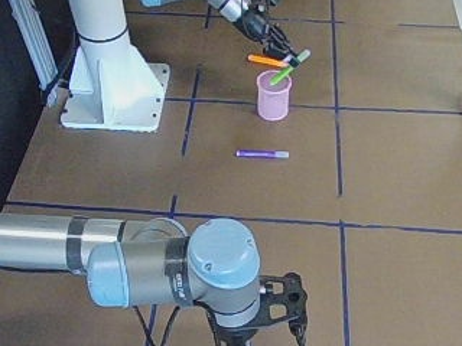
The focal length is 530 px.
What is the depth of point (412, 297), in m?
1.13
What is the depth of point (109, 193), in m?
1.29
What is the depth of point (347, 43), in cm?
162.9
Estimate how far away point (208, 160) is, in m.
1.35
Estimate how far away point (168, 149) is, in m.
1.38
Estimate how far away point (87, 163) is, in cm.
134.8
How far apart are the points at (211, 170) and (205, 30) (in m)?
0.58
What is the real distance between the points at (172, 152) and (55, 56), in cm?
40.6
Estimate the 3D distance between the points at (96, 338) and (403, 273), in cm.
66.4
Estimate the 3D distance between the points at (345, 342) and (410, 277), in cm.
21.9
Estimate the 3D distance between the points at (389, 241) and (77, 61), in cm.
92.1
